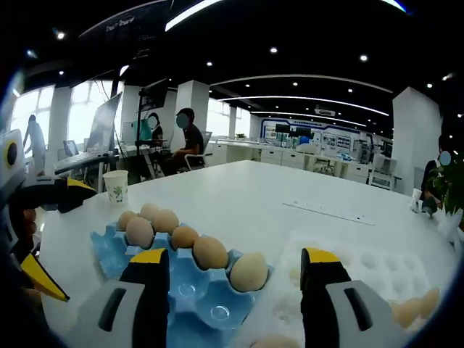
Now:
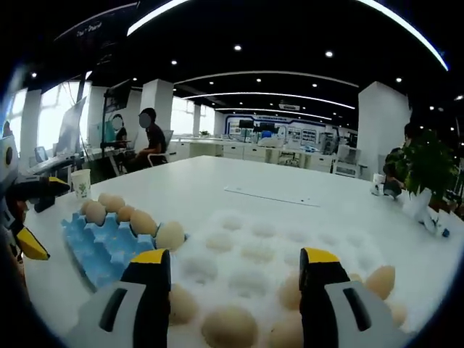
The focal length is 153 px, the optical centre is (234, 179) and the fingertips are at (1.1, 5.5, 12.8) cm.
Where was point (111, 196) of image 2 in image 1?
[157, 211]
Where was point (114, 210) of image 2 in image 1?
[166, 230]
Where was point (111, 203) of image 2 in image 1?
[160, 219]
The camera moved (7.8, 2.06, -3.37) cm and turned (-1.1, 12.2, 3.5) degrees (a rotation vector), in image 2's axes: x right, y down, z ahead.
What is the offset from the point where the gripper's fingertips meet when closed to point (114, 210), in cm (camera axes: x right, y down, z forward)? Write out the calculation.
Same point in image 1: (166, 230)
Lens distortion: too large to triangulate
Estimated depth ~ 20.6 cm
Right of the camera ~ -21.1 cm
Down from the camera ~ 5.4 cm
Offset = (right, down, depth) - fingertips = (-21.1, 5.4, 20.6) - (1.1, 5.5, 12.8) = (-22.2, -0.1, 7.8) cm
Between the fingers? no
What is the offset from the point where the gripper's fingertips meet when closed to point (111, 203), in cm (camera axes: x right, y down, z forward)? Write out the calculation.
Same point in image 1: (160, 219)
Lens distortion: noticeable, but triangulation still works here
Corrected for the turn = (160, 219) rotated by (1.1, -12.2, -3.5) degrees = (118, 227)
Parallax in y = 227 - 203 = 24 px
Pixels from centre = 227 - 179 = 48 px
Depth = (focal length * move down - pixels from centre * move ahead) / parallax = (153 * 2.06 - 48 * (-3.37)) / 24 = (315.18 - (-161.76)) / 24 = 476.94 / 24 = 19.9 cm
Right of the camera ~ -21.3 cm
Down from the camera ~ 4.1 cm
Offset = (right, down, depth) - fingertips = (-21.3, 4.1, 19.9) - (1.1, 5.5, 12.8) = (-22.4, -1.4, 7.1) cm
Between the fingers? no
